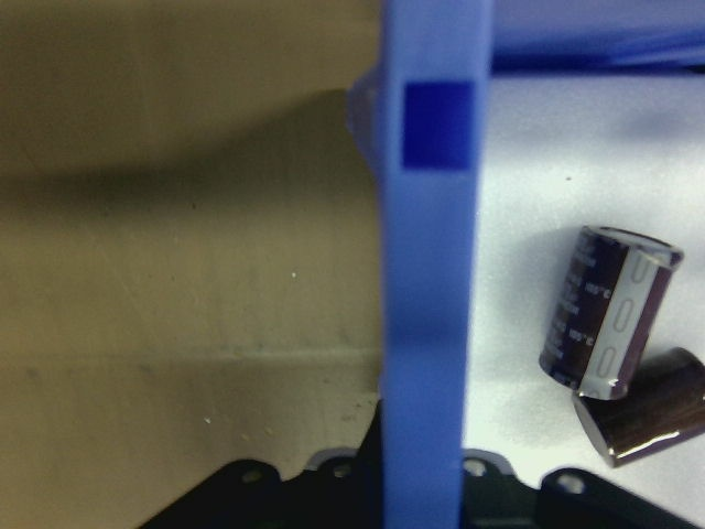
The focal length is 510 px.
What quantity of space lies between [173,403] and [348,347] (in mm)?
98

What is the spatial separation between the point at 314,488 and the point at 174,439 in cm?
19.9

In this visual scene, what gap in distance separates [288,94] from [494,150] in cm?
9.0

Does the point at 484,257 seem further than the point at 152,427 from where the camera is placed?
No

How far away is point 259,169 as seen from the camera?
223 mm

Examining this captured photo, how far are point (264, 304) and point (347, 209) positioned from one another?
6.2 centimetres

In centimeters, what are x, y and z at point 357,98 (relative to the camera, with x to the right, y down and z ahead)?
(0.0, -6.9, 21.0)

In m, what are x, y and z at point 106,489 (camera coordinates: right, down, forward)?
(-0.142, 0.127, 0.288)

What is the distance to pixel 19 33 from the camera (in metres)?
0.202

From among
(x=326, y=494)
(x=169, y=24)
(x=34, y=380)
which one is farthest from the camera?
(x=34, y=380)

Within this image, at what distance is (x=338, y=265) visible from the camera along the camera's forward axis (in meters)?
0.240

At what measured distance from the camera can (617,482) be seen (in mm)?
289

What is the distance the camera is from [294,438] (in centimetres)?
27.6

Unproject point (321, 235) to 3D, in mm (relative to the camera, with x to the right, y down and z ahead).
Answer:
(-17, -14, 234)

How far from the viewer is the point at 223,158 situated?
22.1 centimetres

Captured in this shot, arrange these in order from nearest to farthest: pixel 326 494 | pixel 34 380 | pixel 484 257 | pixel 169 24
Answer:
pixel 326 494
pixel 169 24
pixel 484 257
pixel 34 380

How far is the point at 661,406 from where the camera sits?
9.45 inches

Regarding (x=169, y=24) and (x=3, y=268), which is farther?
(x=3, y=268)

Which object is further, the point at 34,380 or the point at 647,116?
the point at 34,380

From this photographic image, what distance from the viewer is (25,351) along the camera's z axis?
0.836 feet

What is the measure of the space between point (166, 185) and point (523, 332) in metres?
0.182

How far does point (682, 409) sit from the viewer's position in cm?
23.8

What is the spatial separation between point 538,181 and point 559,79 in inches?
1.65
